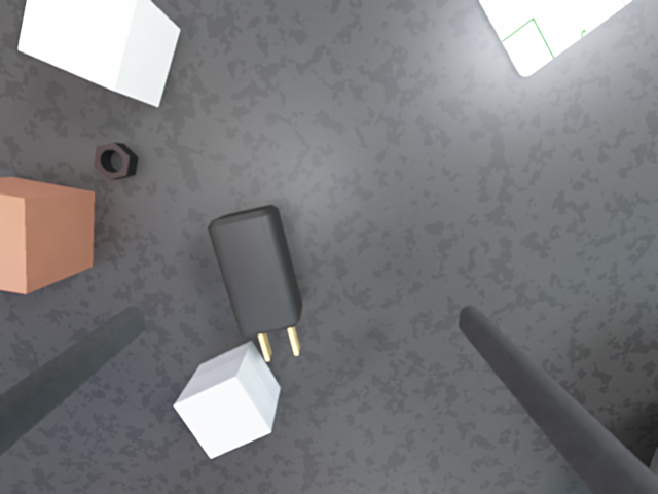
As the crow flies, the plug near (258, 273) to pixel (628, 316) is 17.0 centimeters.
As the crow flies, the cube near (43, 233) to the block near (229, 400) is 9.1 centimeters.
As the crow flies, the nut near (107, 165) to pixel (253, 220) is 6.9 centimeters.
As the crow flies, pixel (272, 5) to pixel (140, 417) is 19.4 centimeters.
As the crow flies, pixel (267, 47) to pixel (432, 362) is 15.4 centimeters.
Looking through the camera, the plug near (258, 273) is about 12.3 centimeters away.
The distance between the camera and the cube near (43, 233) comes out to 11.7 centimeters.
